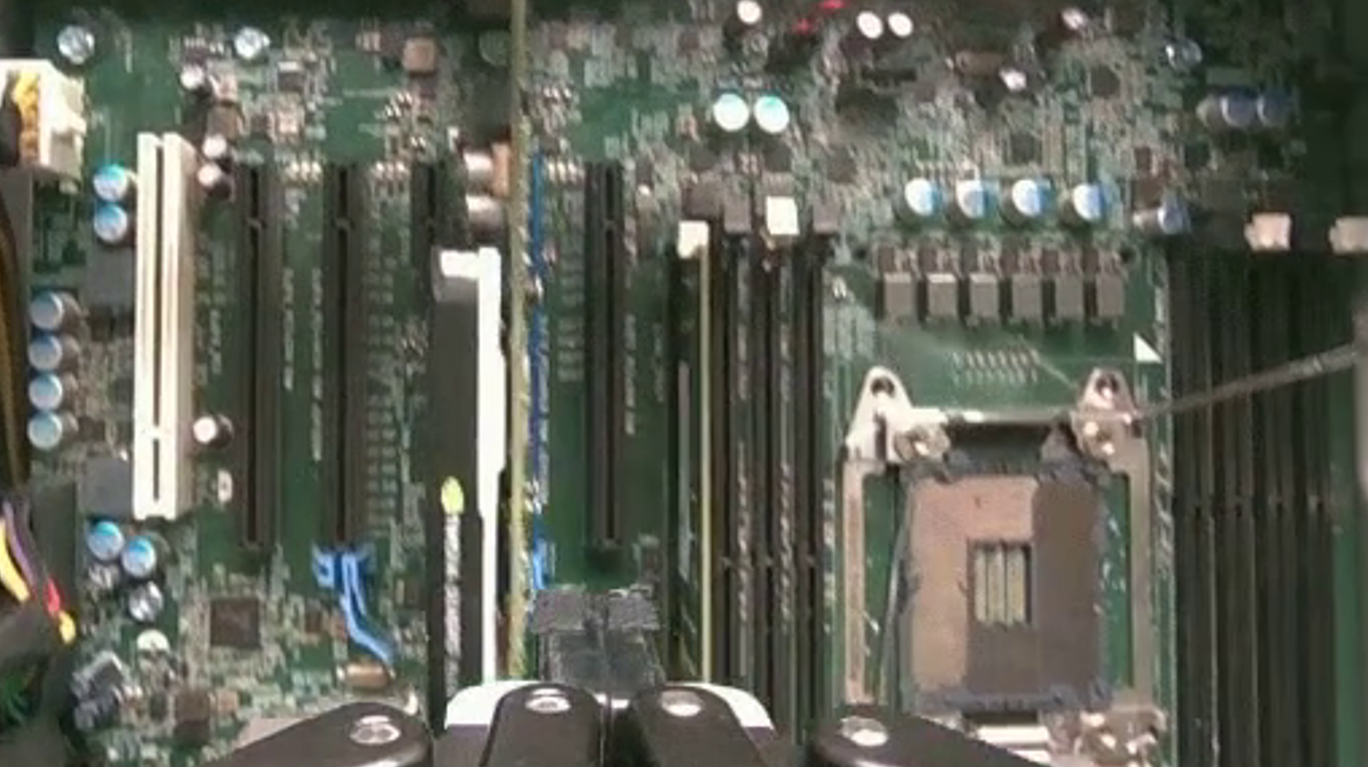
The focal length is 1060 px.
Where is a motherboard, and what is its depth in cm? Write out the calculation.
Position in the image: (841, 281)
Opposite edges: (41, 386), (1217, 371)
Apparent span = √((1217 − 41)² + (386 − 371)²) = 1176 px
True span ≈ 28.1 cm
Distance = focal length × true span / apparent span = 1060 × 28.1 / 1176 = 25.3 cm
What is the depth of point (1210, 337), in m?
0.258
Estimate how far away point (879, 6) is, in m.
0.255
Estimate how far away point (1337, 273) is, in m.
0.259
